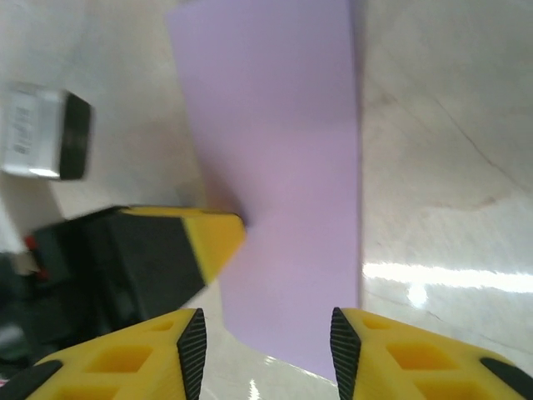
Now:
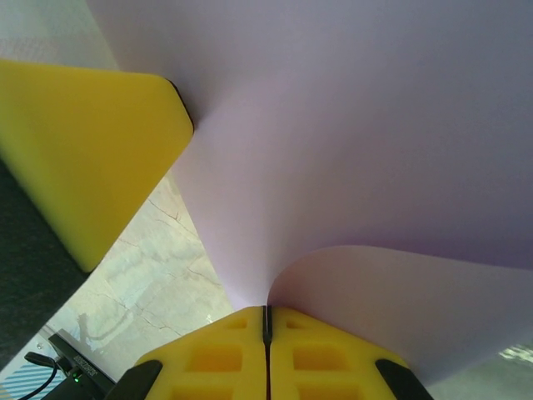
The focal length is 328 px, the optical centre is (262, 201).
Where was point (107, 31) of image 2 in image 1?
[187, 144]
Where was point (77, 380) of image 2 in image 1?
out of view
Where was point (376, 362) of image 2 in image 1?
on the gripper
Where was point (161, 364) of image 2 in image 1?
on the gripper
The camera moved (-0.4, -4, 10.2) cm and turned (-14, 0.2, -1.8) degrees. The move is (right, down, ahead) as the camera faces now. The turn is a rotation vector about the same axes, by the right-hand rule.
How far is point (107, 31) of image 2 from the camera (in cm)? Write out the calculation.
Same point in image 1: (187, 144)
Lens distortion: small
With the camera's turn undone = (187, 144) rotated by (14, -0.2, 1.8) degrees = (183, 53)
Shift in x = 183 − 107 = 76 px
Pixels from centre = 183 − 262 = -79 px
Depth = (focal length × move right − pixels from centre × move ahead) ÷ shift = (328 × (-0.4) − (-79) × 10.2) ÷ 76 = (-131.2 − (-805.8)) ÷ 76 = 674.6 ÷ 76 = 8.9 cm
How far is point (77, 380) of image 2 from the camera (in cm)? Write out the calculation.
Same point in image 1: out of view, so can't triangulate
Depth ≈ 35.6 cm
